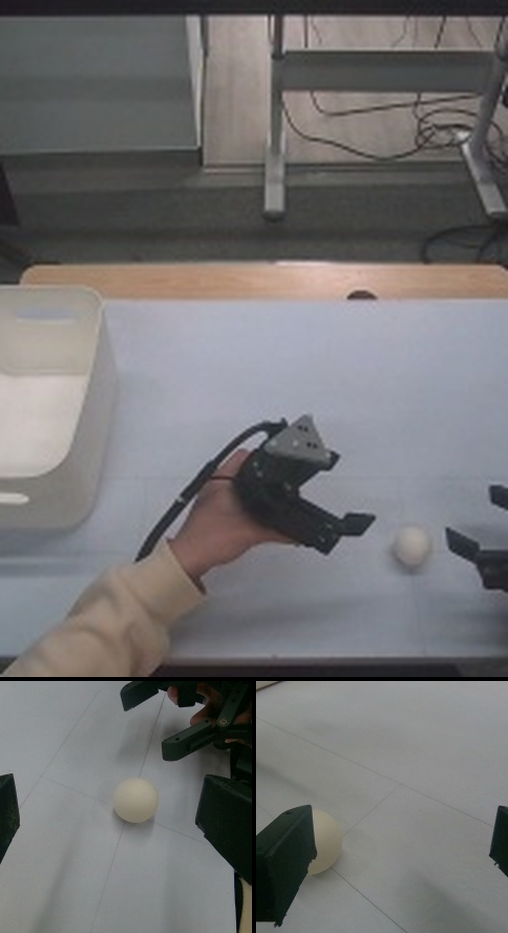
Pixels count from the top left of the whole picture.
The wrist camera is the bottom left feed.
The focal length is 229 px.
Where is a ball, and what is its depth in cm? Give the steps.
Pixel: (137, 800)
Opposite edges: (112, 800), (157, 800)
Apparent size = 157 - 112 = 45 px
Real size ~ 3.8 cm
Depth = focal length * real size / apparent size = 229 * 3.8 / 45 = 19.3 cm
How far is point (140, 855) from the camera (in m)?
0.198
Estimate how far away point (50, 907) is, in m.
0.161
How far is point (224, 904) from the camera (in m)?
0.187
